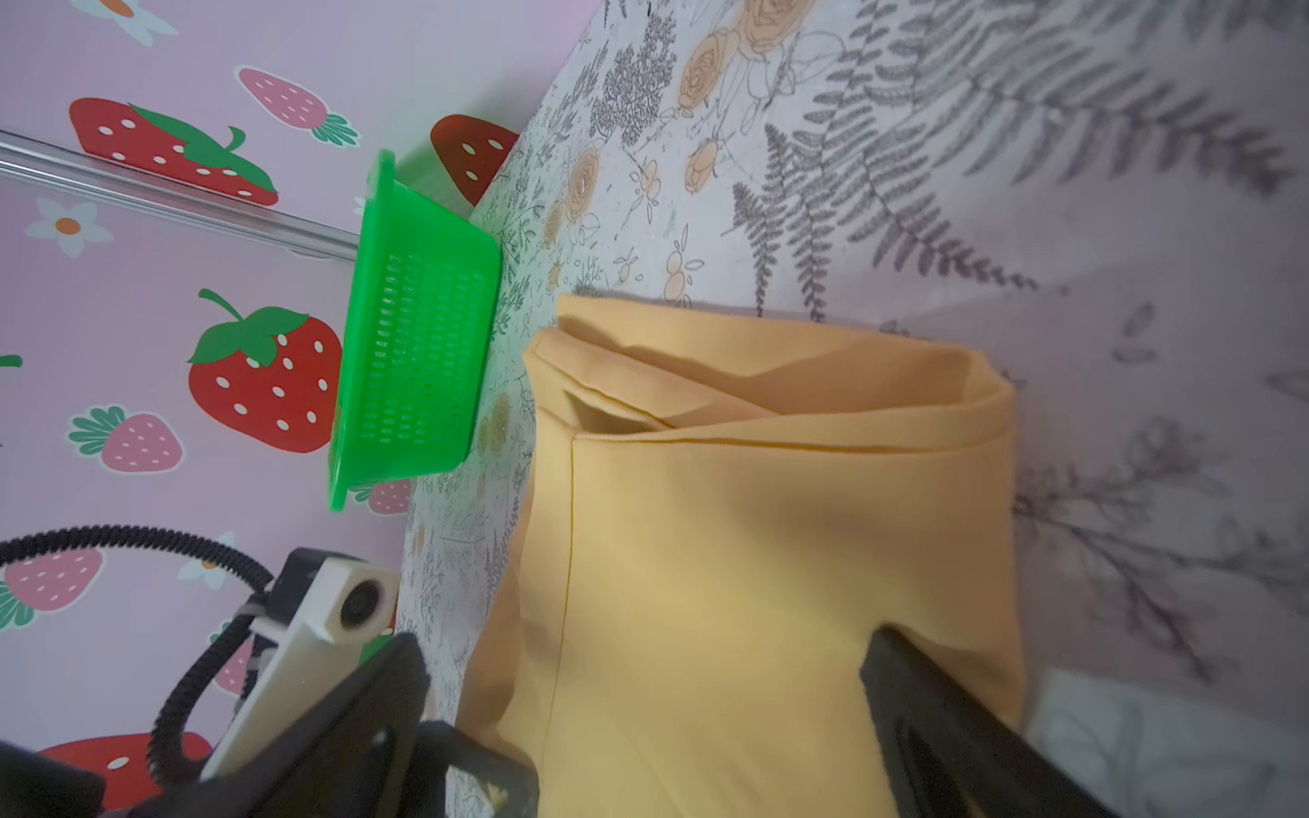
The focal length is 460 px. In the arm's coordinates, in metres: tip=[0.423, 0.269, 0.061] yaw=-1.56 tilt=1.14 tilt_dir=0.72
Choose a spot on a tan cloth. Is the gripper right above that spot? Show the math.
Tan cloth: pixel (770, 495)
Where the gripper would land: (783, 641)
Error right in the image ≈ 0.004 m
Error up in the image ≈ 0.034 m
Image right, in the arm's axes = (cos(yaw), sin(yaw)) = (cos(-1.56), sin(-1.56)) = (0.011, -1.000)
Image up, in the arm's axes = (-sin(yaw), cos(yaw)) = (1.000, 0.011)
Move = error right × image right + error up × image up = 0.004 × (0.011, -1.000) + 0.034 × (1.000, 0.011) = (0.034, -0.004) m
Goal = tip + move = (0.423, 0.269) + (0.034, -0.004) = (0.457, 0.265) m
Distance to move = √(0.034² + (-0.004)²) = 0.034 m
Lined up (within 0.02 m)? 0.034 ≥ 0.02, so no
